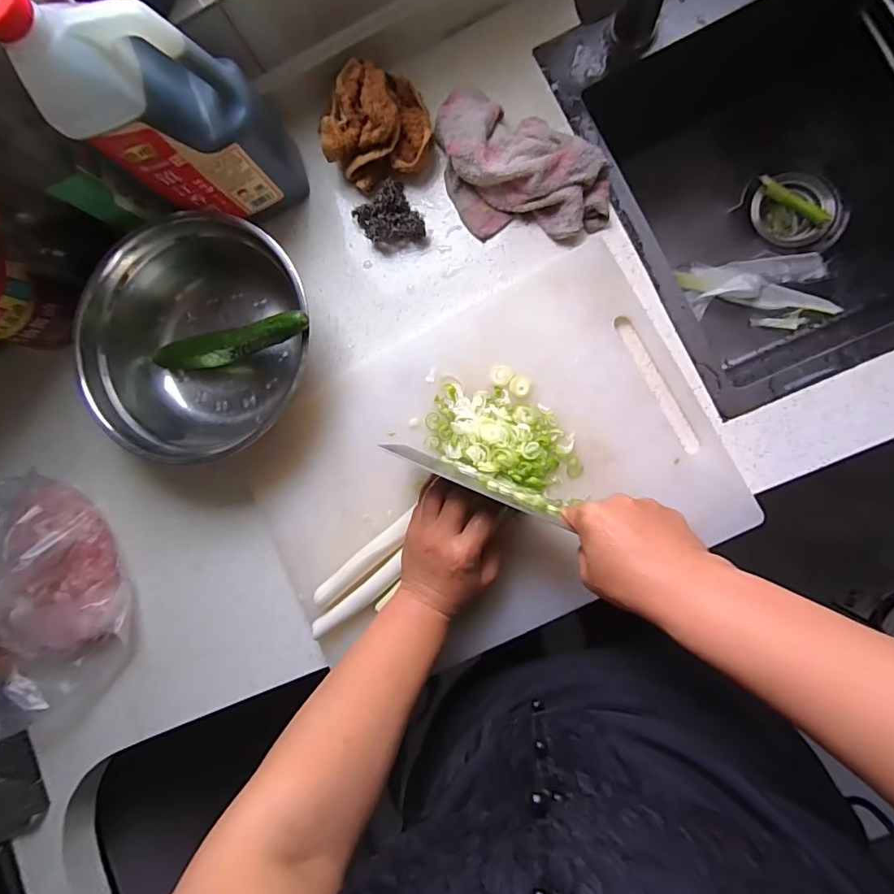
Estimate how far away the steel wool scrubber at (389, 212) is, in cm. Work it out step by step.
Opposite edges: (382, 180), (420, 243)
Real span ≈ 8.2 cm
Span in the image = √((420 − 382)² + (243 − 180)²) = 74 px
Focal length ≈ 480 px
Distance from the camera = focal length × real span / span in the image = 480 × 8.2 / 74 = 53.2 cm
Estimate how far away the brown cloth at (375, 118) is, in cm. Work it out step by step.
Opposite edges: (365, 60), (365, 194)
Real span ≈ 14.7 cm
Span in the image = 194 − 60 = 134 px
Distance from the camera = focal length × real span / span in the image = 480 × 14.7 / 134 = 52.7 cm
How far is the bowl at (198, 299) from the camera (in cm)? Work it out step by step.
Opposite edges: (190, 211), (190, 463)
Real span ≈ 27.3 cm
Span in the image = 463 − 211 = 252 px
Distance from the camera = focal length × real span / span in the image = 480 × 27.3 / 252 = 52.0 cm
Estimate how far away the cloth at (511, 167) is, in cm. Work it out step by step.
Opposite edges: (444, 167), (608, 166)
Real span ≈ 17.5 cm
Span in the image = √((608 − 444)² + (167 − 166)²) = 164 px
Distance from the camera = focal length × real span / span in the image = 480 × 17.5 / 164 = 51.2 cm
